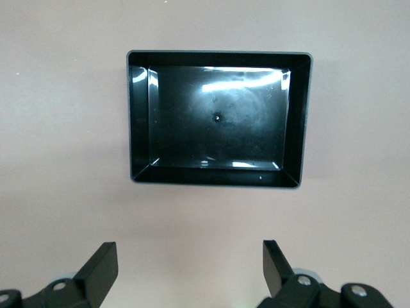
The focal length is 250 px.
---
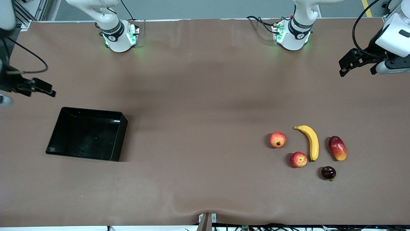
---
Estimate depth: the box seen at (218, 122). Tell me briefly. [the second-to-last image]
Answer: Roughly 0.54 metres.
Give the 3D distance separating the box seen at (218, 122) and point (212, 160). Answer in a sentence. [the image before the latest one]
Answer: It's about 0.09 metres.
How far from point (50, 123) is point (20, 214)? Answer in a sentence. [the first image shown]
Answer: The distance is about 0.26 metres.
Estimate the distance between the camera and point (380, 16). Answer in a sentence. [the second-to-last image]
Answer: The camera is 0.48 metres from point (380, 16).
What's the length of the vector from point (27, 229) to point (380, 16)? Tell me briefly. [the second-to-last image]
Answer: 0.93 metres
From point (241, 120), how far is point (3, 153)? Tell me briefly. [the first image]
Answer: Straight line: 0.57 metres.
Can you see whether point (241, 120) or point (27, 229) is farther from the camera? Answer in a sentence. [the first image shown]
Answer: That's point (27, 229).
